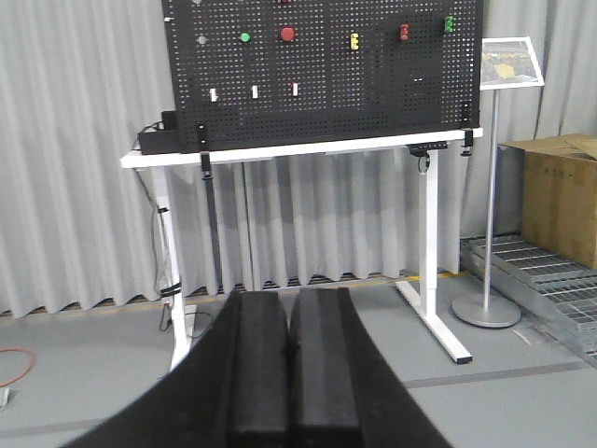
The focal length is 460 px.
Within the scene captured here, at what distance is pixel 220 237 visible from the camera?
221.0 cm

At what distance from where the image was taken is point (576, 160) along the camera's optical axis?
1909mm

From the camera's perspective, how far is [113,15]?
1.949 metres

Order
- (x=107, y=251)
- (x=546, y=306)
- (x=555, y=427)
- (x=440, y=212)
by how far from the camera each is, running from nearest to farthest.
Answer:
(x=555, y=427), (x=546, y=306), (x=107, y=251), (x=440, y=212)

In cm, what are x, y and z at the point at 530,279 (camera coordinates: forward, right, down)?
(191.6, 100.0, 31.3)

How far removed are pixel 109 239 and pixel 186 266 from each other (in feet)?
1.239

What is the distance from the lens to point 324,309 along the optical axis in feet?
0.353

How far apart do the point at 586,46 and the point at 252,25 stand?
184.0 centimetres

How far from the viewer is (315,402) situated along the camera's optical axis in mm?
79

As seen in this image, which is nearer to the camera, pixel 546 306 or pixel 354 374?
pixel 354 374

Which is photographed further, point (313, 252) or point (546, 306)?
point (313, 252)

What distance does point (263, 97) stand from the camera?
142.5 cm

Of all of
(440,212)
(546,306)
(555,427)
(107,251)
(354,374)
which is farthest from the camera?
(440,212)

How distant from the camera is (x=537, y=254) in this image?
2122mm

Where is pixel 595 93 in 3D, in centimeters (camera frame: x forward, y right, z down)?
(237.5, 157.6, -56.5)

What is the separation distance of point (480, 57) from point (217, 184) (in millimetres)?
1215

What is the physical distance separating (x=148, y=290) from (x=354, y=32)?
155.5 cm

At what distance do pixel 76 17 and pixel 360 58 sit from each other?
125.6 cm

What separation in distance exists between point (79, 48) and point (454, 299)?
1978 millimetres

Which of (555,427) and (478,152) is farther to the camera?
(478,152)

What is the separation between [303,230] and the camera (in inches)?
89.31

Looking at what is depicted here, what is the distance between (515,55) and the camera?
1.730 meters

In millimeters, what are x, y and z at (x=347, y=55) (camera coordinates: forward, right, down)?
(1426, 183, -458)
